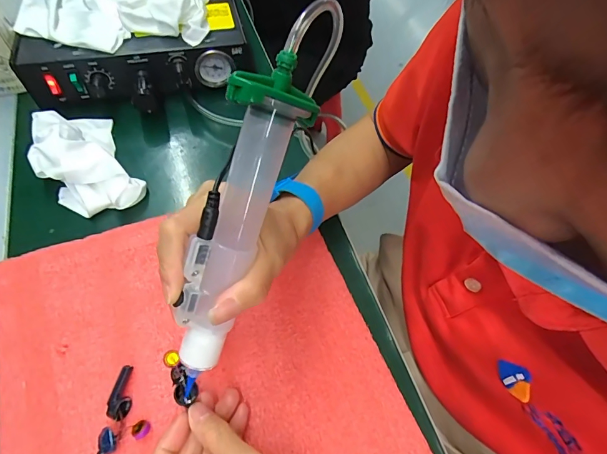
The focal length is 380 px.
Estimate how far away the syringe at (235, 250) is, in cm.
20.6
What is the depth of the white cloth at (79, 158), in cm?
36.7
